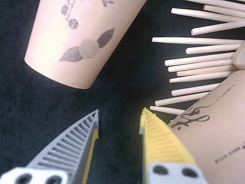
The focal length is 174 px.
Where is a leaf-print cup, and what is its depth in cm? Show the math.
Location: (82, 41)
Edge pixels: (34, 23), (116, 45)
Apparent span = √((116 − 34)² + (45 − 23)²) = 85 px
True span ≈ 5.6 cm
Depth = focal length × true span ÷ apparent span = 174 × 5.6 ÷ 85 = 11.5 cm
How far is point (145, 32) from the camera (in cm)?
16.2
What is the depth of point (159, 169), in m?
0.075
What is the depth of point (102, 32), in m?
0.110
